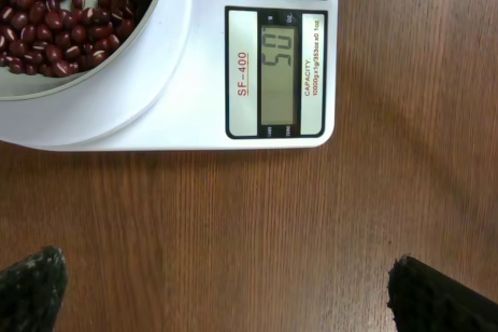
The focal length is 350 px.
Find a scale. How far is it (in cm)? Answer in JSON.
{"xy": [217, 83], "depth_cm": 18.3}
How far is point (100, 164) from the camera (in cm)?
20.9
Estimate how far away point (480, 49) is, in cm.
21.3
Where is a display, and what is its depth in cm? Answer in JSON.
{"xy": [278, 57], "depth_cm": 18.8}
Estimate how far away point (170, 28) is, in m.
0.163
